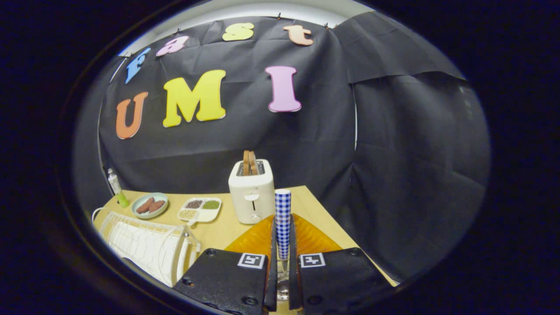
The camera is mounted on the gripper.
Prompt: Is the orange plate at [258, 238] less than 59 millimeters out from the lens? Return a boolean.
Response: false

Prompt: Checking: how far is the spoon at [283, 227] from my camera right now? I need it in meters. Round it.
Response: 0.11 meters

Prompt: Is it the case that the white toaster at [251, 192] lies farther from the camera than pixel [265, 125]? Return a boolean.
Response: false

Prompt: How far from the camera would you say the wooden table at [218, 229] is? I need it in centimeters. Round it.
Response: 34 centimeters

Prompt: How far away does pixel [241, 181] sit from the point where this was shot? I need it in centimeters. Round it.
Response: 34 centimeters

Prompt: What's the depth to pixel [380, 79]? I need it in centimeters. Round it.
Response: 46 centimeters

